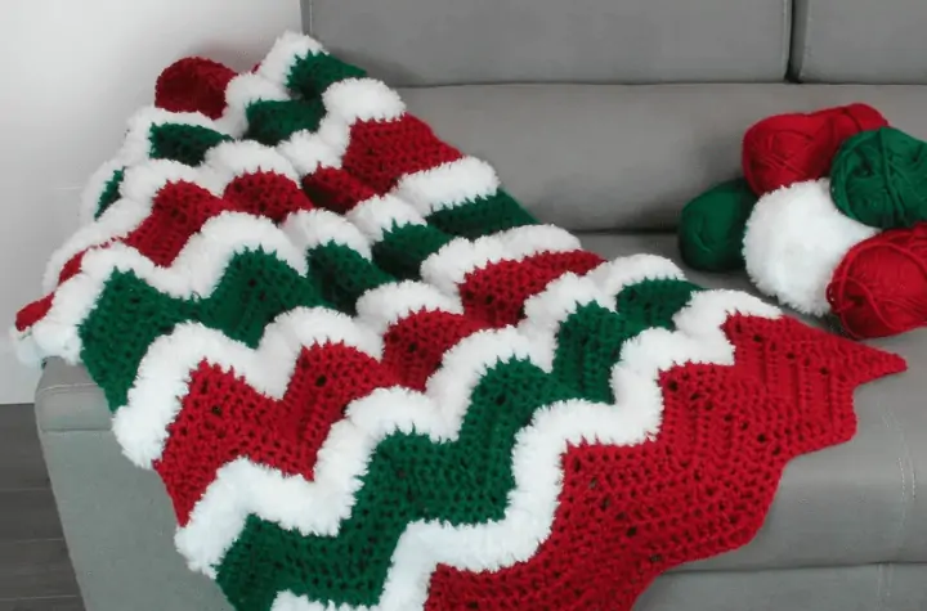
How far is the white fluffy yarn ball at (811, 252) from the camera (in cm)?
116.2
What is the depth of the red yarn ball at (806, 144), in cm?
120.7
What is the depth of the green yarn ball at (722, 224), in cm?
126.2
